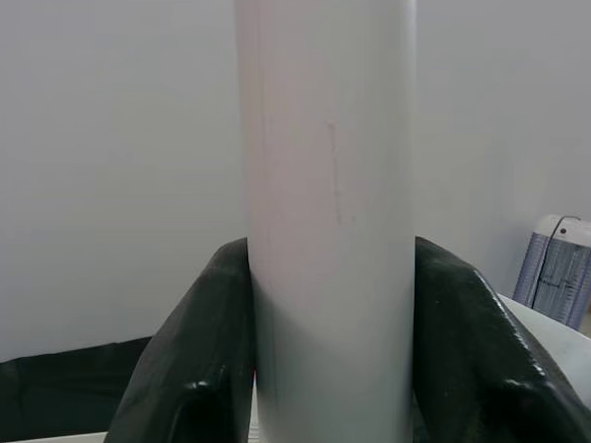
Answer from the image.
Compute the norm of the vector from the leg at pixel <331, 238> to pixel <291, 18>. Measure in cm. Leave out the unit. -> 3.6
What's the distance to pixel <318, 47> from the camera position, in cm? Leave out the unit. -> 6.6
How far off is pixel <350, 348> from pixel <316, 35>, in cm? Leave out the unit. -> 5.2
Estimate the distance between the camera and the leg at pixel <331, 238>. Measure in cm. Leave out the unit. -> 6.8
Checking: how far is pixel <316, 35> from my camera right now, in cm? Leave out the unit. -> 6.6
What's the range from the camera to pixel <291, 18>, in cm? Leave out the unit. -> 6.6
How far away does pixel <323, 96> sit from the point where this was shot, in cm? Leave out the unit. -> 6.6
